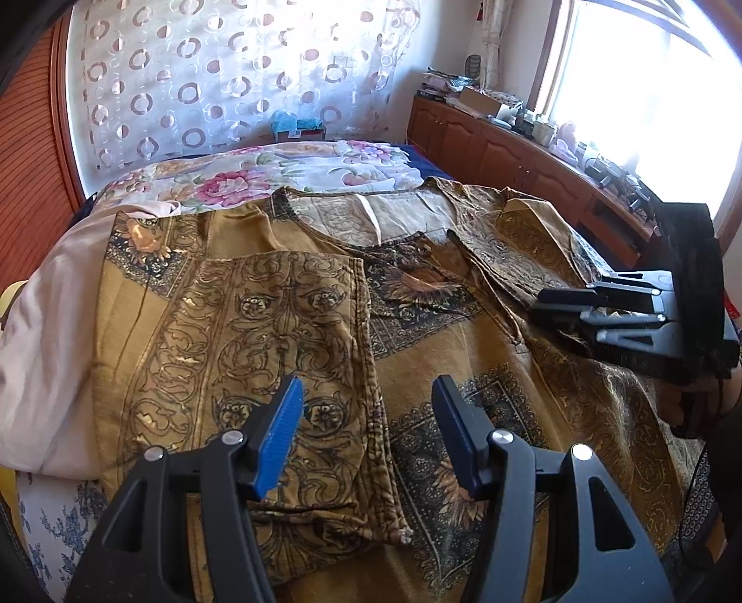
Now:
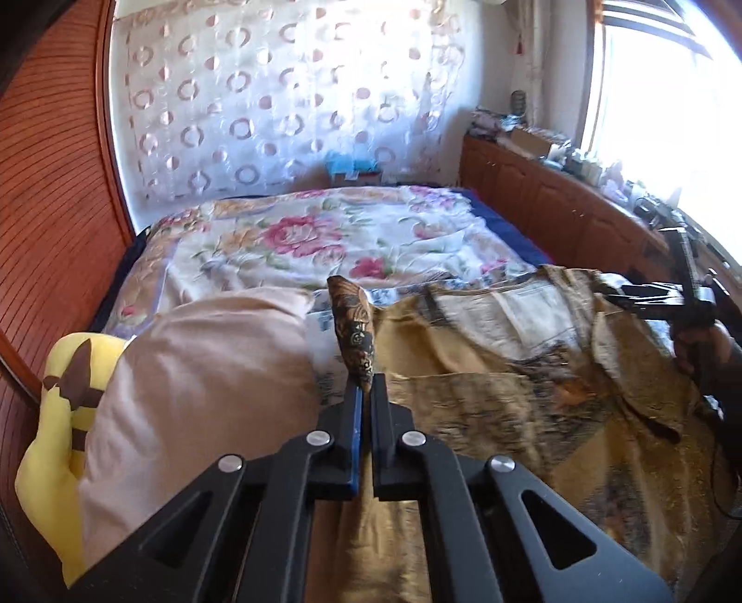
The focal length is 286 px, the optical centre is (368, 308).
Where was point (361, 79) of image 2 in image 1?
[310, 41]
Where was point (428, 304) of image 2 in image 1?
[275, 203]
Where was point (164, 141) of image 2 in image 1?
[114, 111]
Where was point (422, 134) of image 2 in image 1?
[370, 94]
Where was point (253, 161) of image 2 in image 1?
[199, 124]
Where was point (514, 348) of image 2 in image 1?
[362, 237]
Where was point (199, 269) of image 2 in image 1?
hidden
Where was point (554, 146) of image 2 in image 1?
[505, 107]
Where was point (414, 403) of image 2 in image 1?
[228, 278]
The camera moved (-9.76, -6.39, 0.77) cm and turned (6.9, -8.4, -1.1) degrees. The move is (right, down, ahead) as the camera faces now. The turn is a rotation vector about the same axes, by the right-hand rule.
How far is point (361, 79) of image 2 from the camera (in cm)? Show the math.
Same point in image 1: (310, 41)
Lens distortion: too large to triangulate
Estimated depth ≈ 133.3 cm
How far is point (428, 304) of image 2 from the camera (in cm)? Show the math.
Same point in image 1: (275, 203)
Lens distortion: too large to triangulate
Estimated depth ≈ 24.9 cm
